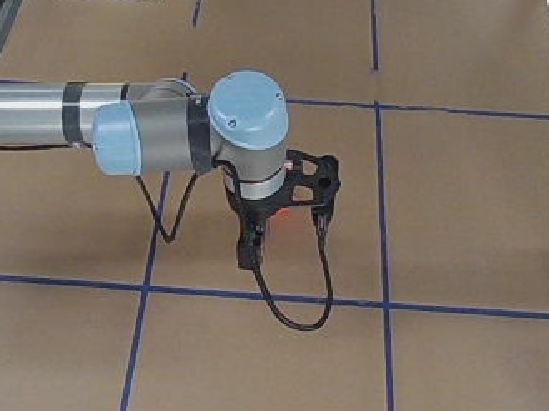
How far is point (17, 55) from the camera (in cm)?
131.3
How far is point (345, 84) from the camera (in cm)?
127.2
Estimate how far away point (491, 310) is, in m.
1.00
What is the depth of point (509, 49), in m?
1.33
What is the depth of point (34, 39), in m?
1.34
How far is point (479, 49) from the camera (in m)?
1.33
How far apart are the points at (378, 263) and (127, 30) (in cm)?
73.0
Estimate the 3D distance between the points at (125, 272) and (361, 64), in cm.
63.8
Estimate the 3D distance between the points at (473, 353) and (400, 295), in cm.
13.9
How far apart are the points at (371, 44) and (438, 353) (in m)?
0.65
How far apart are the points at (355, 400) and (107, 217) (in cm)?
51.3
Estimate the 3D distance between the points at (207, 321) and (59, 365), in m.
0.24
